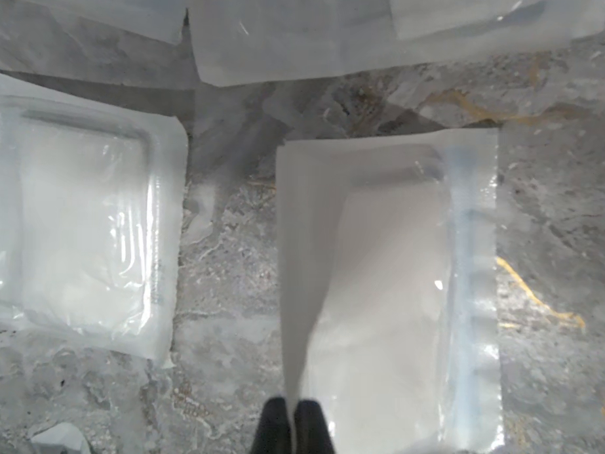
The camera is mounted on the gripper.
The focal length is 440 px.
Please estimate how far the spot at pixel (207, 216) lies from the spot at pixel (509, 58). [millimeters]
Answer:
approx. 109 mm
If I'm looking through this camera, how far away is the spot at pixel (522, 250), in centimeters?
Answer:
approx. 14.3 cm
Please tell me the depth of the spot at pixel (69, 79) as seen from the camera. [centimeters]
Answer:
approx. 14.9 cm
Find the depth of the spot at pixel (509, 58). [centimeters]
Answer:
approx. 12.5 cm
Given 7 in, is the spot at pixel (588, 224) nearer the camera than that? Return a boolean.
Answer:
true
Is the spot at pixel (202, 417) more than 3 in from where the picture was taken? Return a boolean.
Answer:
true
